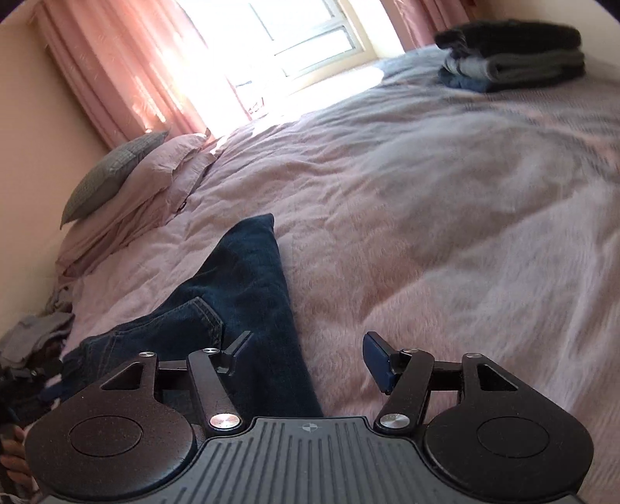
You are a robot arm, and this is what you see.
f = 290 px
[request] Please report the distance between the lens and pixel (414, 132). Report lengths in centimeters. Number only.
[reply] 37
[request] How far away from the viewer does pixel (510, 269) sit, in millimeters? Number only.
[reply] 157
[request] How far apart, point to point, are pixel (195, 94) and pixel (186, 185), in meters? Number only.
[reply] 1.18
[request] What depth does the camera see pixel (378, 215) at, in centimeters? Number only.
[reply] 26
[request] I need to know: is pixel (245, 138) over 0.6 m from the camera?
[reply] Yes
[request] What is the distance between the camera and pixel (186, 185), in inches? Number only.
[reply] 31
